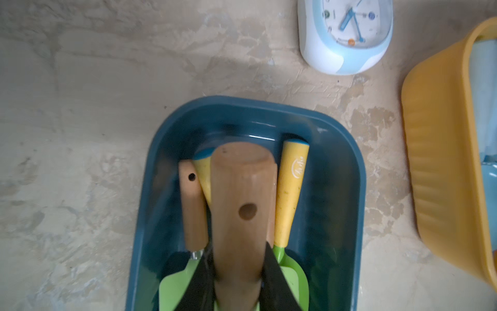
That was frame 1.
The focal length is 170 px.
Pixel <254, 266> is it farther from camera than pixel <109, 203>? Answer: No
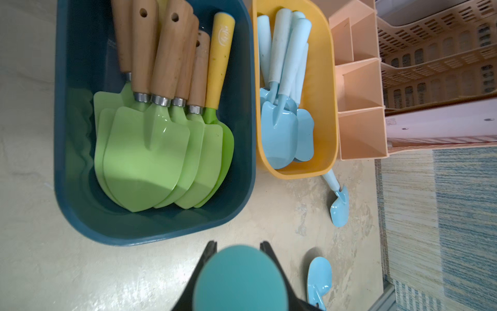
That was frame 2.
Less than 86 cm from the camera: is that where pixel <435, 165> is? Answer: Yes
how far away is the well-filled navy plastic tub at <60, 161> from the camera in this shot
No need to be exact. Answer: 12 cm
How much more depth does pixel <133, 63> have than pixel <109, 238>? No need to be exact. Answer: 4 cm
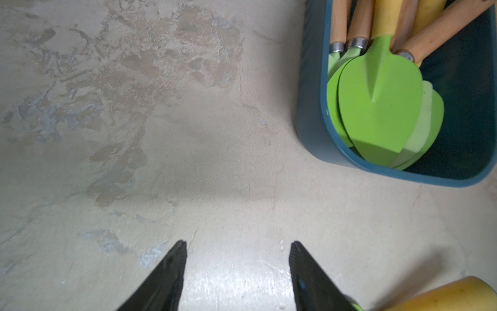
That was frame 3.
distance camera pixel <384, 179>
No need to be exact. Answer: 20 cm
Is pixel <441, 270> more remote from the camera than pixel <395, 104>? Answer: Yes
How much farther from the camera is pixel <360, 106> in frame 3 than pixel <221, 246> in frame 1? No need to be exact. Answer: 10 cm
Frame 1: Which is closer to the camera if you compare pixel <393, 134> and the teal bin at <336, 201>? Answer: The teal bin at <336, 201>
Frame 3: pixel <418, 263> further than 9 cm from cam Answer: Yes
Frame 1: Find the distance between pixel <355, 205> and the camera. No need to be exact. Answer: 14 cm
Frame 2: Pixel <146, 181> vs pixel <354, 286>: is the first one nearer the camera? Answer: Yes
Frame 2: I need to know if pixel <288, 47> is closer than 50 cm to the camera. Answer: Yes
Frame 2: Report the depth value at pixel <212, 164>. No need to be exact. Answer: 20 cm
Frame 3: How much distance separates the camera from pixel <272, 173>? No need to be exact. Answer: 18 cm
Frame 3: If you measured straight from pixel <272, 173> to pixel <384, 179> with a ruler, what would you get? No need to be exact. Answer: 13 cm
